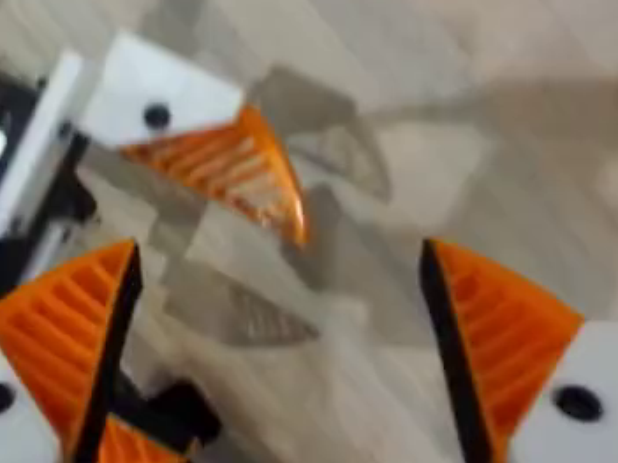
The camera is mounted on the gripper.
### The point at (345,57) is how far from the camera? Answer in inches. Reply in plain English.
The distance between the lens and the point at (345,57) is 14.7 in.

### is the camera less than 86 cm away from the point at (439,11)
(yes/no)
Yes.

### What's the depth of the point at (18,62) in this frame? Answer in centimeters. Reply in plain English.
The z-distance from the camera to the point at (18,62) is 42.8 cm.

